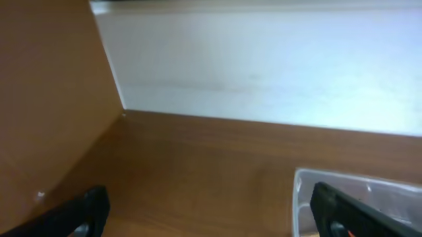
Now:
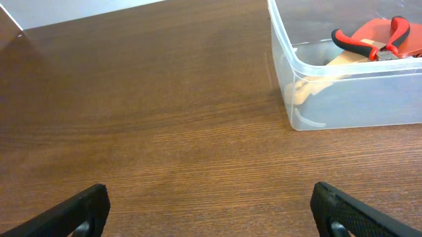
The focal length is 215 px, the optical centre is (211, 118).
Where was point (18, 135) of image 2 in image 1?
[123, 207]
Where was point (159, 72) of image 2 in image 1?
[216, 188]
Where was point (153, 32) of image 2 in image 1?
[215, 148]
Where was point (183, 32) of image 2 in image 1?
[236, 156]
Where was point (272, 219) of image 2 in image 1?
out of view
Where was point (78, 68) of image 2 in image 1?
[163, 162]
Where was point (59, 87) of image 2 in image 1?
[149, 175]
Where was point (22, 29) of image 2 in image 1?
[124, 108]
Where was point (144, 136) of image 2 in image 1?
out of view
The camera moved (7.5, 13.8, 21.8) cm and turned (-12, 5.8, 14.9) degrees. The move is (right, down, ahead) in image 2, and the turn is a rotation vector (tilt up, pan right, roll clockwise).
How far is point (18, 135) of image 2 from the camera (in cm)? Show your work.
Match in image 1: (123, 207)
Lens distortion: small
Corrected for the turn = (123, 207) rotated by (12, -5.8, -14.9) degrees = (124, 182)
Shift in x = 124 - 18 = 106 px
Pixels from centre = 124 - 211 = -87 px
Depth = (focal length * move right - pixels from centre * move ahead) / shift = (215 * 7.5 - (-87) * 21.8) / 106 = (1612.5 - (-1896.6)) / 106 = 3509.1 / 106 = 33.1 cm
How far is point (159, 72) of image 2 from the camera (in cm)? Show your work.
Match in image 1: (216, 188)
Lens distortion: small
Corrected for the turn = (216, 188) rotated by (12, -5.8, -14.9) degrees = (206, 140)
Shift in y = 140 - 72 = 68 px
Pixels from centre = 140 - 118 = 22 px
Depth = (focal length * move down - pixels from centre * move ahead) / shift = (215 * 13.8 - 22 * 21.8) / 68 = (2967 - 479.6) / 68 = 2487.4 / 68 = 36.6 cm
